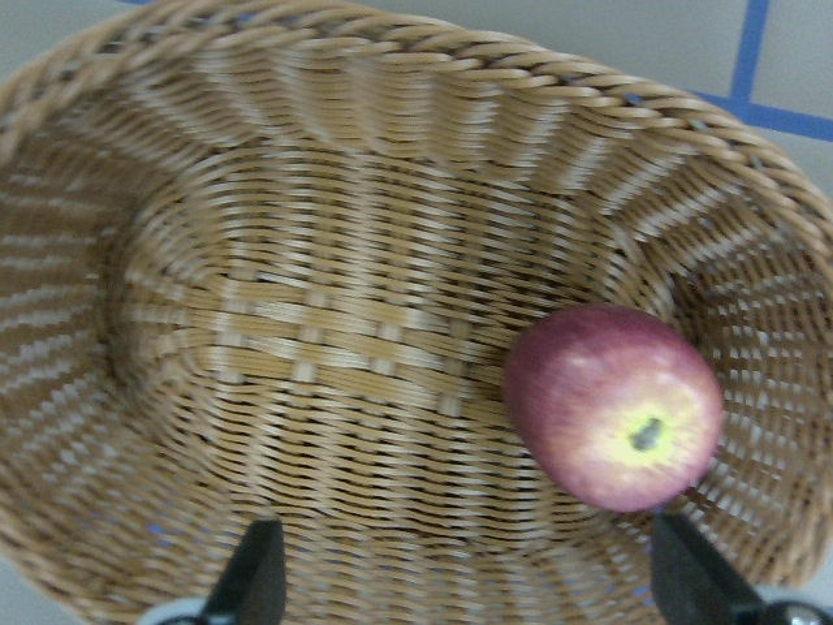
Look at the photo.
Judging by the photo, is the wicker basket @ (x=290, y=220) more to the left or more to the right than the red apple @ (x=614, y=402)?
Answer: Left.
In the image, should the wicker basket @ (x=290, y=220) move up or down to reach the red apple @ (x=614, y=402)?
Answer: Down.
